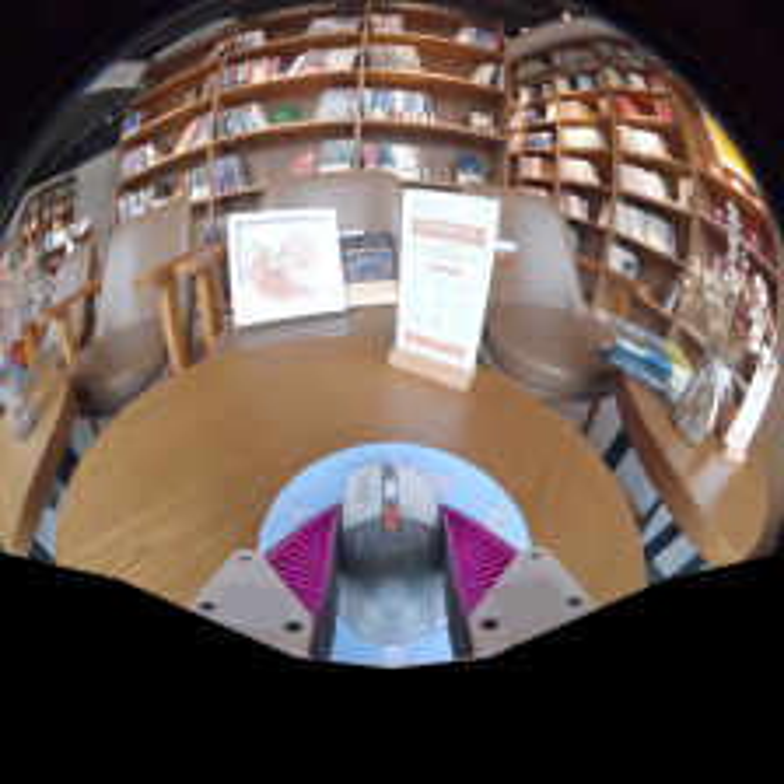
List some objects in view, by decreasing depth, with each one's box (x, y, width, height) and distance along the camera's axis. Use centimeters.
dark blue book: [458, 154, 28, 28]; 144.1 cm
brown leather chair: [206, 172, 196, 185]; 78.1 cm
dark blue book: [340, 231, 59, 73]; 77.9 cm
brown leather chair: [466, 182, 150, 220]; 73.6 cm
white framed floral picture: [228, 210, 118, 116]; 67.7 cm
wooden sign holder: [388, 346, 88, 46]; 38.4 cm
white menu sign: [396, 189, 104, 182]; 28.1 cm
blue round mouse pad: [259, 441, 269, 224]; 24.2 cm

